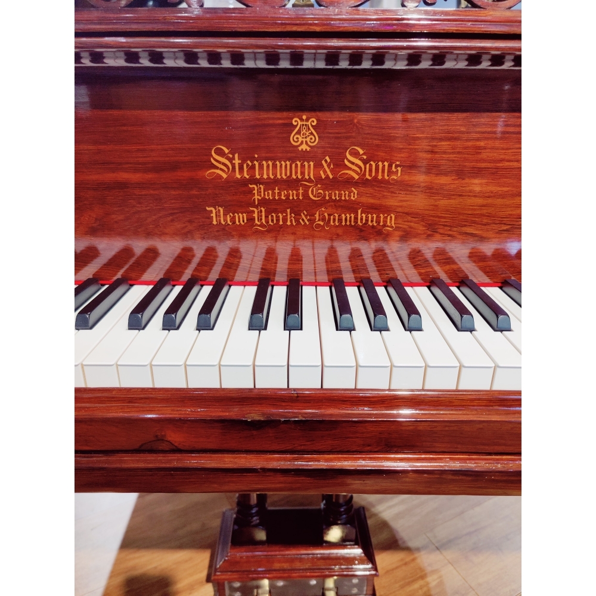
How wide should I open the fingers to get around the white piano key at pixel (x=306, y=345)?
2.0 centimeters.
